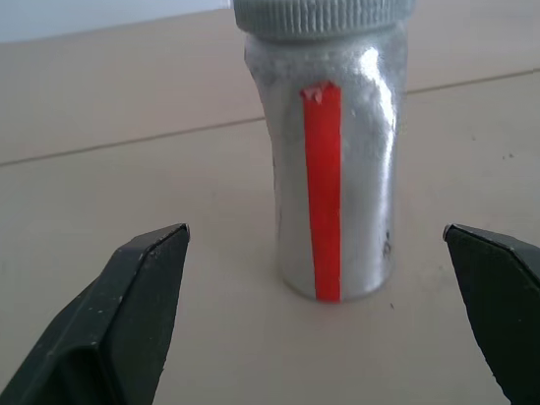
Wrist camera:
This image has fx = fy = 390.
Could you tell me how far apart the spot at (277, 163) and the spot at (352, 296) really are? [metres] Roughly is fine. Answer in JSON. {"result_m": 0.07}
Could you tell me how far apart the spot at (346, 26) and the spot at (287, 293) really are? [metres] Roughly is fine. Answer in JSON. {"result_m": 0.11}
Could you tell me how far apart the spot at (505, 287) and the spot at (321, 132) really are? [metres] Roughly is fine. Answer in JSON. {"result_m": 0.06}
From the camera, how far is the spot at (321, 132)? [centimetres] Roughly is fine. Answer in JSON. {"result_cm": 12}
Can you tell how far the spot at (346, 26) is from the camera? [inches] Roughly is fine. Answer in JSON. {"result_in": 4}
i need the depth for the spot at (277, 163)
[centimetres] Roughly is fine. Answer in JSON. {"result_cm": 14}
